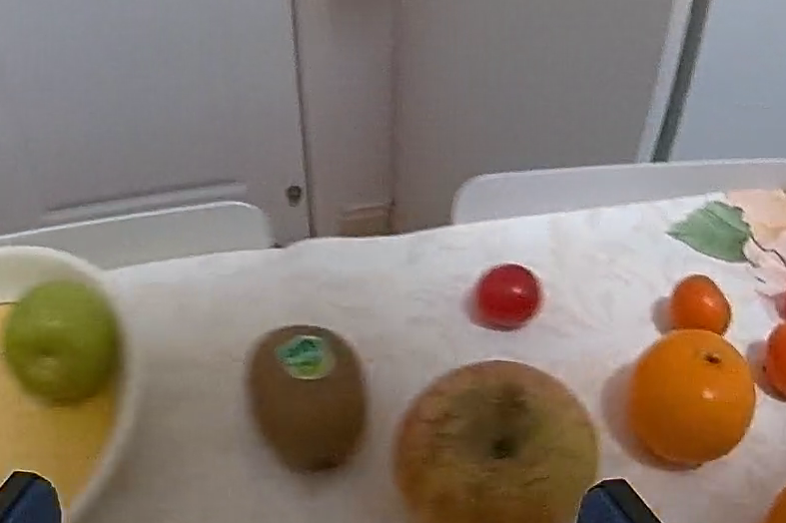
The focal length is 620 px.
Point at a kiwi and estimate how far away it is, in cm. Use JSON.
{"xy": [306, 375], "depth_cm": 23.5}
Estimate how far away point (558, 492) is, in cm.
17.7
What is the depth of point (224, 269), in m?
0.325
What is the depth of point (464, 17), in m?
0.725
